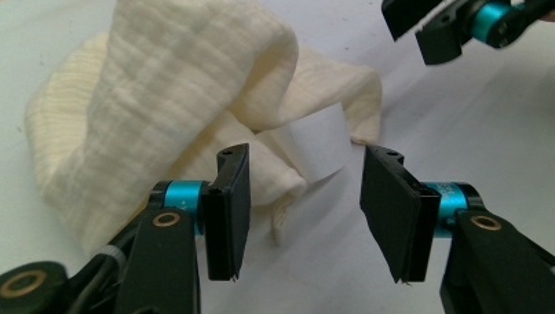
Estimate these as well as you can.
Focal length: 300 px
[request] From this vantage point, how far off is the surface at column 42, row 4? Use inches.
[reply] Looks like 11 in.
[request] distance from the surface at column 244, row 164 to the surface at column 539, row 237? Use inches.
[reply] Roughly 6 in.
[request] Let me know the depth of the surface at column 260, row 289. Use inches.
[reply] Roughly 5 in.
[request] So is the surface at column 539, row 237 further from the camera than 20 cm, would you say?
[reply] Nope
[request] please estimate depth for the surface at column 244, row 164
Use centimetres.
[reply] It's 9 cm away.
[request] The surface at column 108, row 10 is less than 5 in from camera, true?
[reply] Nope
